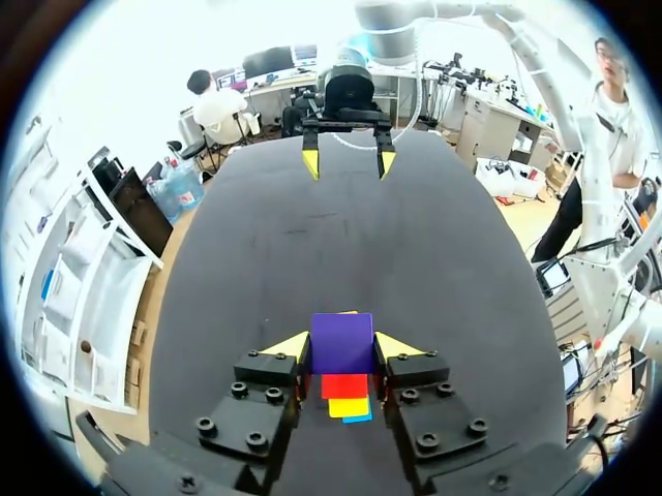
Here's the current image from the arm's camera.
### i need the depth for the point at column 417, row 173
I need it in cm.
Roughly 45.4 cm.

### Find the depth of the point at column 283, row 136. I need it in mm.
Roughly 2007 mm.

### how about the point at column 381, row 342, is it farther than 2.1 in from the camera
Yep.

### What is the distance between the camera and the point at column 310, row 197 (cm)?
Roughly 41.7 cm.

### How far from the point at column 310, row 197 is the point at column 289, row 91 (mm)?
Roughly 2494 mm.

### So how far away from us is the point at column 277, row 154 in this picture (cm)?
Roughly 54.0 cm.

